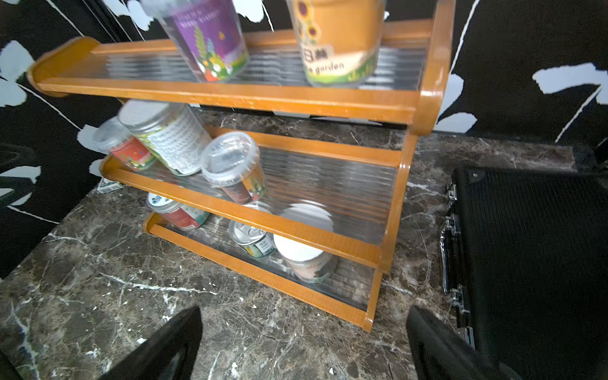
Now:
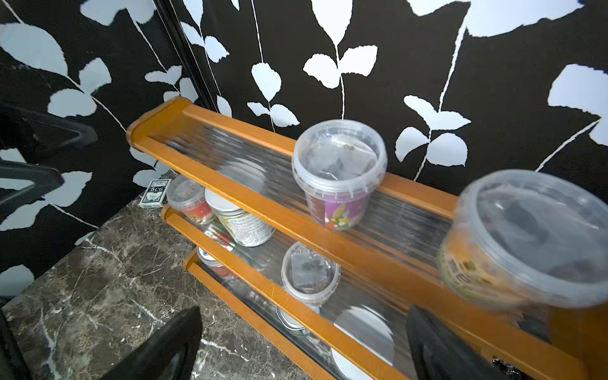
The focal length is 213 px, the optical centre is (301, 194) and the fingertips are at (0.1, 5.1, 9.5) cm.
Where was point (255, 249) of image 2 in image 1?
[193, 176]
